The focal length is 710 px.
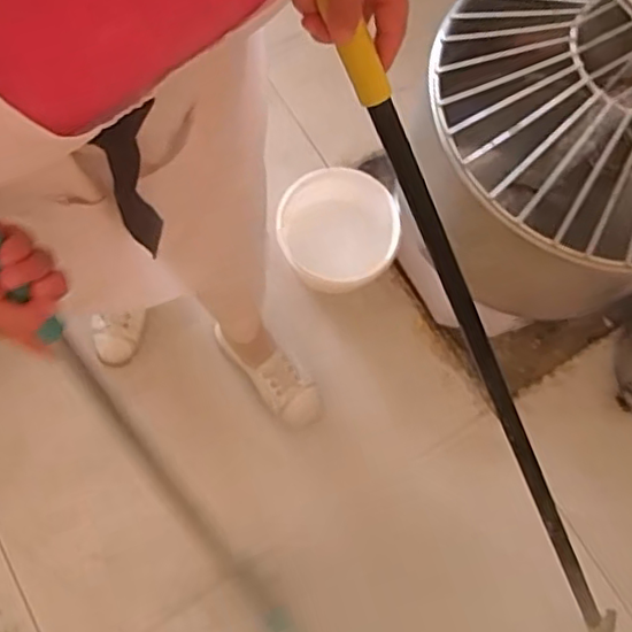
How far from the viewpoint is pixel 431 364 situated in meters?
1.26

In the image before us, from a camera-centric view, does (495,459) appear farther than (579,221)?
Yes

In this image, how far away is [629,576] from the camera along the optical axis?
3.884 ft

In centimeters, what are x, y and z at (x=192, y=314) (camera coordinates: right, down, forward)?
(-21.3, -0.6, 120.7)

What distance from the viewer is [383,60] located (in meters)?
0.47

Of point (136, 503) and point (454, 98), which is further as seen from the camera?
point (136, 503)

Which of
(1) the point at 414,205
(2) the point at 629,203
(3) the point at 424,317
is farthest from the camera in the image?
(3) the point at 424,317

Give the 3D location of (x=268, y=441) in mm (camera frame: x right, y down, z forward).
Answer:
(-80, 199, 1171)

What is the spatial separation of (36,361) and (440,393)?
688 millimetres

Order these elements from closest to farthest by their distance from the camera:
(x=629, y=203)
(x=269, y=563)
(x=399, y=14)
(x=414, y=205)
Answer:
(x=399, y=14) < (x=414, y=205) < (x=629, y=203) < (x=269, y=563)

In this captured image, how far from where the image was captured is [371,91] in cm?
46.9

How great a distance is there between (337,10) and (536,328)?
929 mm

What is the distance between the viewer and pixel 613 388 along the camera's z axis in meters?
1.31

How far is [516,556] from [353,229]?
0.57 meters

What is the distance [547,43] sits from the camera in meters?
0.73

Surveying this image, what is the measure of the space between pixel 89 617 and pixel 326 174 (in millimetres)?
798

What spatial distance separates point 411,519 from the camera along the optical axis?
118.7cm

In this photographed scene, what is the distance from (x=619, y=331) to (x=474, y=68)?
0.69 meters

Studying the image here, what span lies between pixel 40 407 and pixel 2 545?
0.21 metres

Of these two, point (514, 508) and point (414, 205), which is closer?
point (414, 205)

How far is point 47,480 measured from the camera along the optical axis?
1158 mm

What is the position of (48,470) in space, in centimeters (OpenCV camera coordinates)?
(-43.8, 24.9, 116.2)

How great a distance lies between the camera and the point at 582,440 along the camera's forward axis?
1.28m
